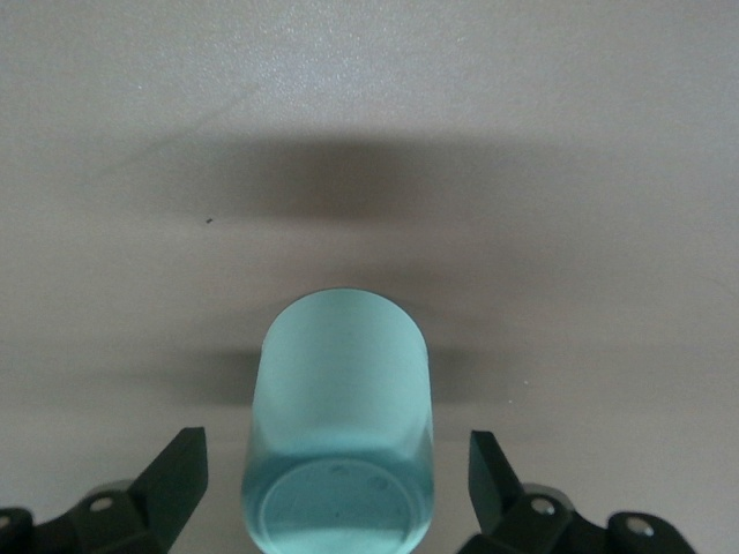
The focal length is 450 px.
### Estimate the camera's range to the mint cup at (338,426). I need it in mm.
~119 mm

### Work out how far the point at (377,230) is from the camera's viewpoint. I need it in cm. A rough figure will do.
~18 cm

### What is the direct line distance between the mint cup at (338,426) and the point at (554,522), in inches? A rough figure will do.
~2 in

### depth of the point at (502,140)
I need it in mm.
~170 mm

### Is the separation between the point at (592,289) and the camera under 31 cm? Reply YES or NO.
YES

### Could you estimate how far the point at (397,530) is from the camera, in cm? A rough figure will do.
~13 cm

